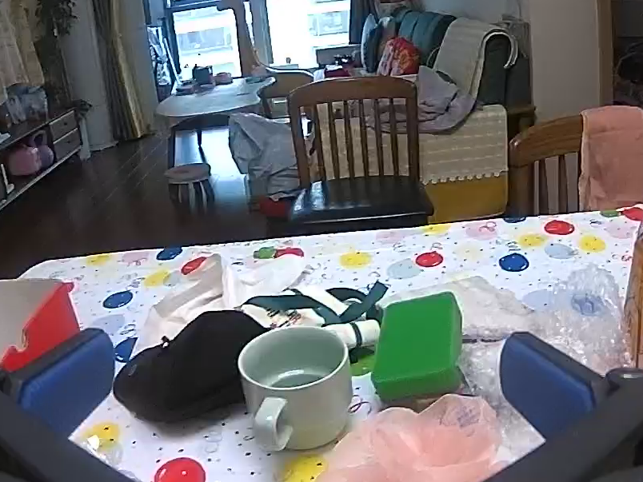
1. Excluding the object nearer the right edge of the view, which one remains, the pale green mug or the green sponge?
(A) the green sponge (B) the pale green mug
B
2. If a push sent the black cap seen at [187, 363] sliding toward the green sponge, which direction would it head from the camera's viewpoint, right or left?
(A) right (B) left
A
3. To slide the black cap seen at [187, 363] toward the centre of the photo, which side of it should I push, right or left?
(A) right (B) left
B
